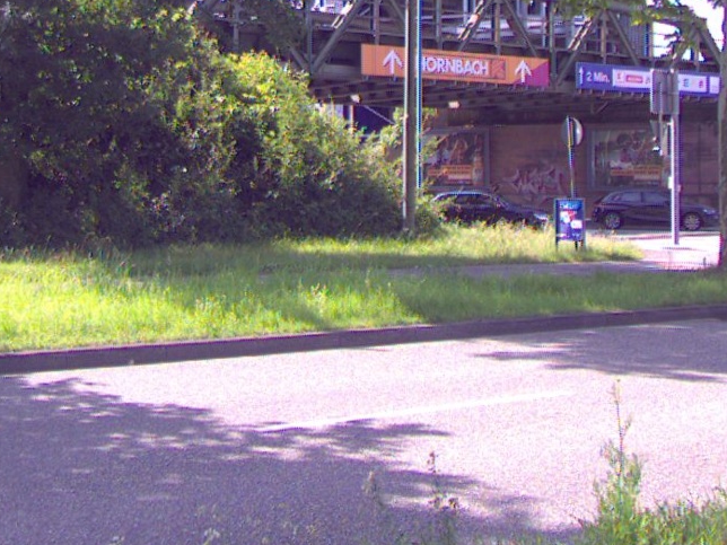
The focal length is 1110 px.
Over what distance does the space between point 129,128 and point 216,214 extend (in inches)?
120

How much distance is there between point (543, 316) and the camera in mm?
13348

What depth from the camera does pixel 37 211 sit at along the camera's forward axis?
2183 cm

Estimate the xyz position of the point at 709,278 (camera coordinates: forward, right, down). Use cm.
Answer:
(1658, 475, 3)

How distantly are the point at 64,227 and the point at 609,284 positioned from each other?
1161cm

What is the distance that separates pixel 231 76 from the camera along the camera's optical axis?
28062 mm

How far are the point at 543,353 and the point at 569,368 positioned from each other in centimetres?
74

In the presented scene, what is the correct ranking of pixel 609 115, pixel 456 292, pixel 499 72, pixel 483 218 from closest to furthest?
pixel 456 292 → pixel 483 218 → pixel 499 72 → pixel 609 115

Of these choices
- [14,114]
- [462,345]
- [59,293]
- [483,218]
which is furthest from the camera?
[483,218]

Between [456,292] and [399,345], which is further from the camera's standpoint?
[456,292]

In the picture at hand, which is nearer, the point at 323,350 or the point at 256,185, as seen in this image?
the point at 323,350

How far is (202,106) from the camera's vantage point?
26646 millimetres

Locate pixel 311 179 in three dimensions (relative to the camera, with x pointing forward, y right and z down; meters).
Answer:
(26.32, -1.29, -2.09)

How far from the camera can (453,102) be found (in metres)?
54.9

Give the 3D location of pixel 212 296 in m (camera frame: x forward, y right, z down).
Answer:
(11.50, -1.58, 0.24)

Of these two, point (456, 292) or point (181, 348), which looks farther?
point (456, 292)

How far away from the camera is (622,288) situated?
1522 cm

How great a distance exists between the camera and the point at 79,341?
31.9 ft

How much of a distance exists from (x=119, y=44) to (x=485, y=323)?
39.3 feet

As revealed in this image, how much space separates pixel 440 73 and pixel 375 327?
30066mm

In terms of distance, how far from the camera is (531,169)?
53.6 m

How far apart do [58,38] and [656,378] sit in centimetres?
1606

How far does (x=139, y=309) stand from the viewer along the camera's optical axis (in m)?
10.8
